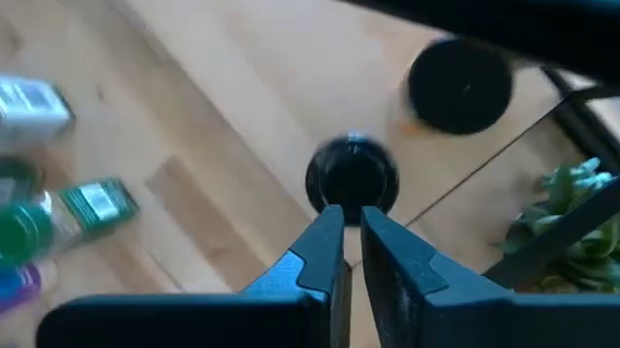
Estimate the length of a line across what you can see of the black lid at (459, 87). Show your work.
True size ≈ 4.3 cm
Edge pixels: (407, 87), (511, 87)
Size in pixels = 511 − 407 = 104 px
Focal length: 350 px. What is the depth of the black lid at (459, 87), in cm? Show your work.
Depth = focal length × true size / size in pixels = 350 × 4.3 / 104 = 14.5 cm
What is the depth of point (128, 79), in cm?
33.3
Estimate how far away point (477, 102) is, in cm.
14.8
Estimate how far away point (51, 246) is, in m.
0.248
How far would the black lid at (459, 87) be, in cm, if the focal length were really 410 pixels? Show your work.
Depth = focal length × true size / size in pixels = 410 × 4.3 / 104 = 17.0 cm
